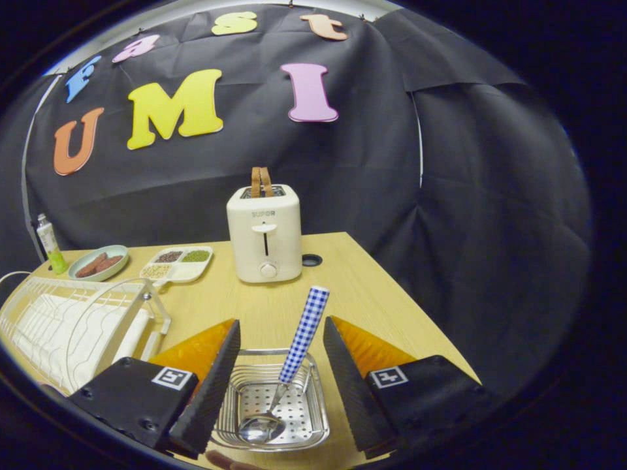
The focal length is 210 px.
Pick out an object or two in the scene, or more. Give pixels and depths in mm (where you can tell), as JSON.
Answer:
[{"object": "bench", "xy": [382, 294], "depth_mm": 343}, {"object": "metal basket", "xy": [310, 408]}, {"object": "toaster", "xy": [264, 232], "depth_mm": 311}]

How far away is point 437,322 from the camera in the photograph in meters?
0.660

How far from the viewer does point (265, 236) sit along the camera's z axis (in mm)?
320

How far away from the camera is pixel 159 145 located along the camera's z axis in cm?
46.5

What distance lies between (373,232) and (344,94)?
59.8 centimetres

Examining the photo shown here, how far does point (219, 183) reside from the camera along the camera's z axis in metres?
0.577

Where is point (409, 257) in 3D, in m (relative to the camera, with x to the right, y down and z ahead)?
(0.421, 0.108, 0.848)

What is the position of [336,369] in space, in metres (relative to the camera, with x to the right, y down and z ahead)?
(0.018, 0.093, 0.102)

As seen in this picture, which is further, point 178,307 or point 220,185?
point 220,185

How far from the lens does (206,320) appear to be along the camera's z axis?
0.262 m

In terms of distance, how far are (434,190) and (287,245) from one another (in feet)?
2.062

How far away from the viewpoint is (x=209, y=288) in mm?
342

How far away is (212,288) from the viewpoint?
0.341m

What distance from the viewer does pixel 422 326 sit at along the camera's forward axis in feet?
0.849

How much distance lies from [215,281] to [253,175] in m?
0.248

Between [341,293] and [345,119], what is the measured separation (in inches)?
24.18

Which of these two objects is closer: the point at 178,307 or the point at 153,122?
the point at 178,307

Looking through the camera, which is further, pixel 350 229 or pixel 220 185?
pixel 350 229
